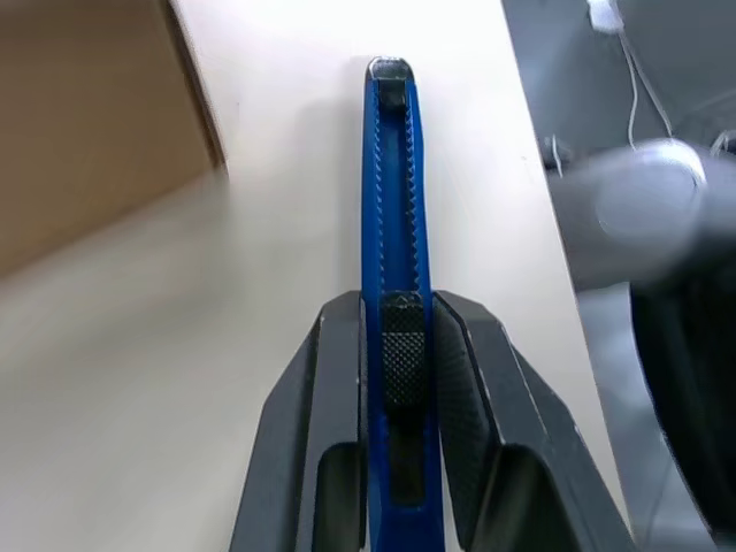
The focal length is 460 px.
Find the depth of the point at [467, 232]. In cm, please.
12.1 centimeters
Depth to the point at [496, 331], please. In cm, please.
7.5 centimeters
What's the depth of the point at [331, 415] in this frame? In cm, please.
6.2 centimeters
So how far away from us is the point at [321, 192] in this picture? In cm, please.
12.2 centimeters
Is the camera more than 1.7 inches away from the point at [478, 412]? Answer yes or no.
yes
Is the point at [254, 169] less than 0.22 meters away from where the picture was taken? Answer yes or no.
yes
